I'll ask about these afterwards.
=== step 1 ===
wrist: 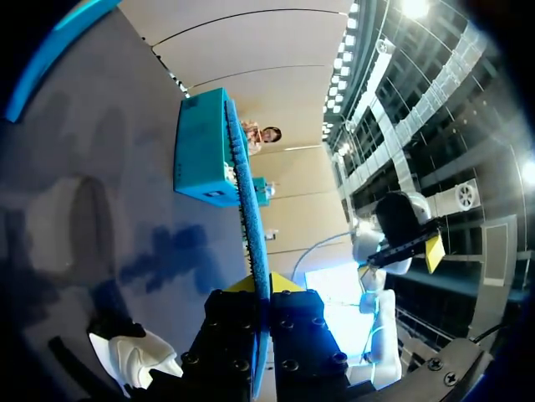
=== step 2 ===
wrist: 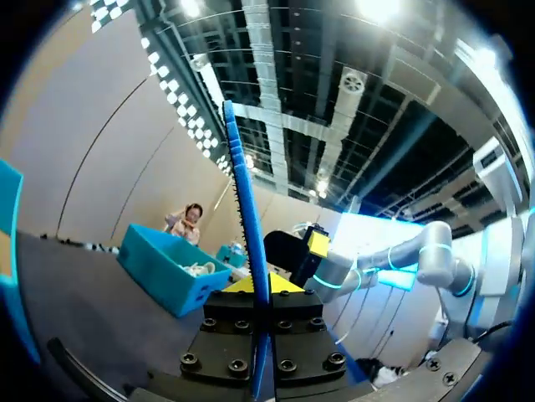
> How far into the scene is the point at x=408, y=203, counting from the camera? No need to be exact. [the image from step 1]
It's 0.2 metres away.
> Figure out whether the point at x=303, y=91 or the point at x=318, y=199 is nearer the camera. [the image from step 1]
Closer: the point at x=303, y=91
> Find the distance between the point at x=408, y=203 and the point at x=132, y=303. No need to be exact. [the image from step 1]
~0.5 metres
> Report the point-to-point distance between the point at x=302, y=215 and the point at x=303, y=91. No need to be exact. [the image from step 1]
Close to 1.7 metres.
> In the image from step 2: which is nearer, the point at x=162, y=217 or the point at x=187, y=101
I'd say the point at x=162, y=217.
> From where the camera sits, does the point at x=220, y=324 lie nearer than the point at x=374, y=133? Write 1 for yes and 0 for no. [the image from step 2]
1
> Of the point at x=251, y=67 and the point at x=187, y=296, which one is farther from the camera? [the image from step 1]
Farther: the point at x=251, y=67
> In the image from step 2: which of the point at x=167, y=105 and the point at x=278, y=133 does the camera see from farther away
It's the point at x=278, y=133.
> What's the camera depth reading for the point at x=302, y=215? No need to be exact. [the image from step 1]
That's 2.4 metres.
